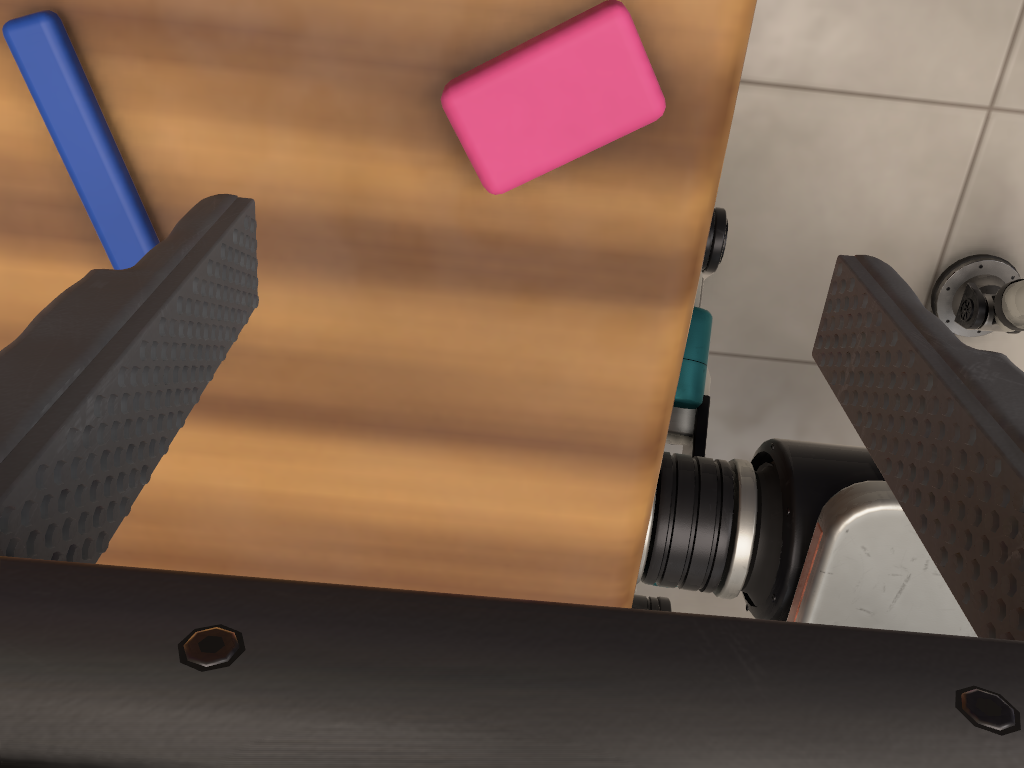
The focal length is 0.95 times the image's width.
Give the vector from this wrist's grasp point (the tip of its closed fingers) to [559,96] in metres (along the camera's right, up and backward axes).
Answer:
(0.005, 0.047, -0.027)

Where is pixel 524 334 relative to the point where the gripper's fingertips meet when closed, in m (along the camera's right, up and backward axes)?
(-0.003, -0.008, -0.074)

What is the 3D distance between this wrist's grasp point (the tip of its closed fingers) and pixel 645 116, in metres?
0.06

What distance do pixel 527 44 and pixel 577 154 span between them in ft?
0.09

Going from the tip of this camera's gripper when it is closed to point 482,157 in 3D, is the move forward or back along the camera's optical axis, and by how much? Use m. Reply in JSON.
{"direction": "forward", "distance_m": 0.035}

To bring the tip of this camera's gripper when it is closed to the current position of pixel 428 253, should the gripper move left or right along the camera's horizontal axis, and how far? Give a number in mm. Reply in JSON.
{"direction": "left", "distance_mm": 30}

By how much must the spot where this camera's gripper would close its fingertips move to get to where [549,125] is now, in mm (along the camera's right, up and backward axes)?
(3, 41, -30)

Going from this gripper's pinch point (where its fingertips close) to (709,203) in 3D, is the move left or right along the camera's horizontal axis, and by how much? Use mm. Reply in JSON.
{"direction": "right", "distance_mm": 47}

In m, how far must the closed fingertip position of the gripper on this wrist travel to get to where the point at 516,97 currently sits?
0.06

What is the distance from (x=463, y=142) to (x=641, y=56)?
48 mm

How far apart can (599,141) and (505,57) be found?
1.19 inches

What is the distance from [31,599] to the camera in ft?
0.24

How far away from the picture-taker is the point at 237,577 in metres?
0.08

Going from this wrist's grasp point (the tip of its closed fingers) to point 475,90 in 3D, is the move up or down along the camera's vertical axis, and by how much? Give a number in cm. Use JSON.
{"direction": "up", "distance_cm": 4.8}

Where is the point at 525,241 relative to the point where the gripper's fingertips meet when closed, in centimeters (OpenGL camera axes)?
(-0.3, 1.7, -6.0)

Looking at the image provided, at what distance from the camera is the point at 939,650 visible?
3.12 inches

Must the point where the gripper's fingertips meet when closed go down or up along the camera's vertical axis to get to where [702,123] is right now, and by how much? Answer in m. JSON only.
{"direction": "up", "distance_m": 0.045}

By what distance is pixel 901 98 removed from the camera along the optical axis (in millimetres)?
1047

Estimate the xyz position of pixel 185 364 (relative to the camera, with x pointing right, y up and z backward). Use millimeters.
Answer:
(-55, 3, -163)

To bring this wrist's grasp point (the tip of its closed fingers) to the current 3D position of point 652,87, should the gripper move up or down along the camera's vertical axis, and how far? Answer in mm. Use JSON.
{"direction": "up", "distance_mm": 49}
